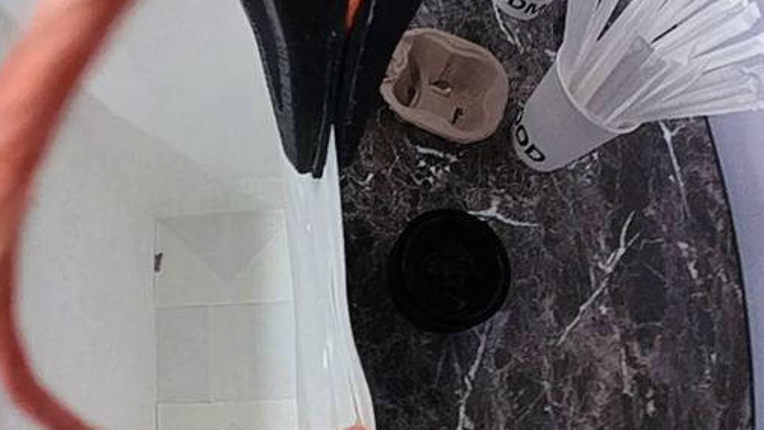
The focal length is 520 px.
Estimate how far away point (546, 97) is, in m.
0.382
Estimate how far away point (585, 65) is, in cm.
32.7
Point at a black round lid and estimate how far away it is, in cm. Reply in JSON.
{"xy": [447, 258], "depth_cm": 38.3}
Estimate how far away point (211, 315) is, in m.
0.359
